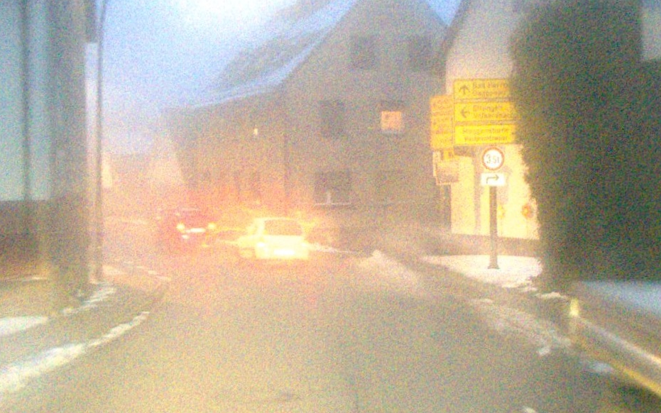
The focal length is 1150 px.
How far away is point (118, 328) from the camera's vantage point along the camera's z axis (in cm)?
1447

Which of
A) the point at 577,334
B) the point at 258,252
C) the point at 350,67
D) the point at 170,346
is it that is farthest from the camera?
the point at 350,67

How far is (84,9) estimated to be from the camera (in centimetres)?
2286

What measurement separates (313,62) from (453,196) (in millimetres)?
16805

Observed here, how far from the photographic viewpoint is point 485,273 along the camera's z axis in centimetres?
2816

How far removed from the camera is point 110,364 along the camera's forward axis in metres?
11.3

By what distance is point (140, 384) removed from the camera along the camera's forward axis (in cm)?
1031

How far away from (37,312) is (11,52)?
131 inches

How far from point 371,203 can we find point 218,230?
8720 millimetres

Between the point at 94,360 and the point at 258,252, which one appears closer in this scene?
the point at 94,360

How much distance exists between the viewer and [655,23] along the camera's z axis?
15.2m

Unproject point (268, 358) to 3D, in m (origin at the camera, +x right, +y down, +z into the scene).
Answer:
(-0.67, 1.56, 12.32)

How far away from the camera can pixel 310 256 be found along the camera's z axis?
32.5 metres

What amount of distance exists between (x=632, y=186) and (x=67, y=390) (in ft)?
39.4

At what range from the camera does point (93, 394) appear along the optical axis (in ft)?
31.0

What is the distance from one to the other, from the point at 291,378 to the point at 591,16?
11842 millimetres

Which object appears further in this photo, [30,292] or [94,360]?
[30,292]

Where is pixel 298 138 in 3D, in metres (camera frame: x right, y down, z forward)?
(-1.41, -2.84, 49.96)

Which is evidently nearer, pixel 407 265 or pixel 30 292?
pixel 30 292

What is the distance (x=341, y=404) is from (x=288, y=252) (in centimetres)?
2290

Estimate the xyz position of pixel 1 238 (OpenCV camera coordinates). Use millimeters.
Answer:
(-4398, 405, 15041)

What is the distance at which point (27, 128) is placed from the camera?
15.2m

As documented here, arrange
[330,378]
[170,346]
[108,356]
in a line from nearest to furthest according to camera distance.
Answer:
[330,378], [108,356], [170,346]
